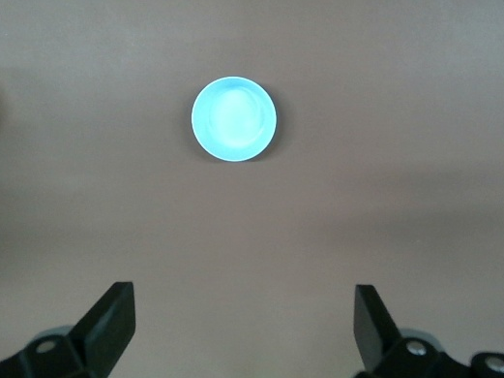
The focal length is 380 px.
Q: Edge to edge, how wide is the blue bowl @ (233, 114) (mm)? A rough figure will do.
A: 123 mm.
